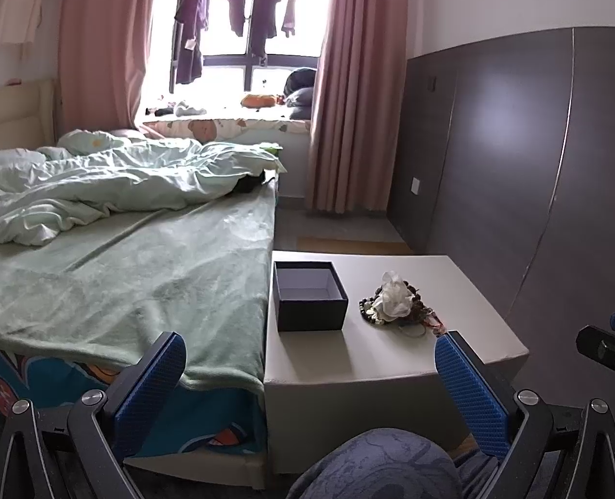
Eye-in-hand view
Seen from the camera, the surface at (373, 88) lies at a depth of 1.70 m.
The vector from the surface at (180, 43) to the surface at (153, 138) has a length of 0.88 m.
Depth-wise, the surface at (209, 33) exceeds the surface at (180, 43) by 0.38 m.
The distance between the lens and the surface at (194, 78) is 2.02 m.
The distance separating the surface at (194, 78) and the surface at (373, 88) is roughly 1.43 m.
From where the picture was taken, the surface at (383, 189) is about 2.03 m away.
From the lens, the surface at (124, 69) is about 1.44 m away.
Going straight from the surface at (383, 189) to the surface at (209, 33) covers 2.19 m.
